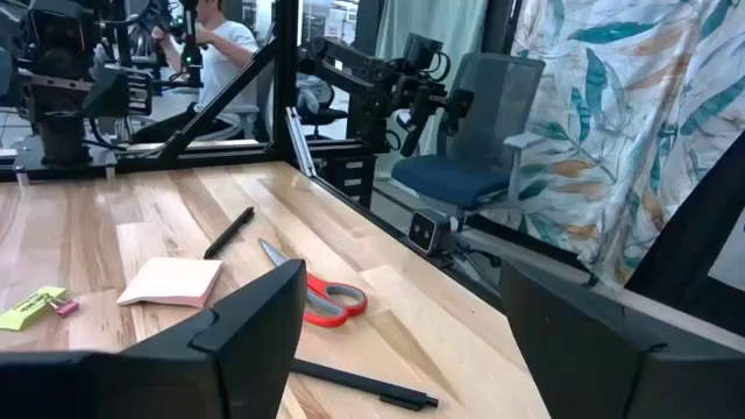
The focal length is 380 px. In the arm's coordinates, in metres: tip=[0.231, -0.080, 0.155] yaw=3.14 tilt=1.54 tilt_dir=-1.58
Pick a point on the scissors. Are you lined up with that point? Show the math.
Scissors: at (327, 314)
Where the gripper would land if it went straight down: below the image
Offset right in the image ≈ -0.037 m
Offset up in the image ≈ 0.207 m
Image right, in the arm's axes = (cos(yaw), sin(yaw)) = (cos(3.14), sin(3.14)) = (-1.000, 0.002)
Image up, in the arm's axes = (-sin(yaw), cos(yaw)) = (-0.002, -1.000)
Move = offset right × image right + offset up × image up = -0.037 × (-1.000, 0.002) + 0.207 × (-0.002, -1.000) = (0.037, -0.207) m
New position = tip + move = (0.231, -0.080) + (0.037, -0.207) = (0.268, -0.287) m
Distance to move = √(0.037² + (-0.207)²) = 0.210 m
Lined up (within 0.02 m)? 0.210 ≥ 0.02, so no
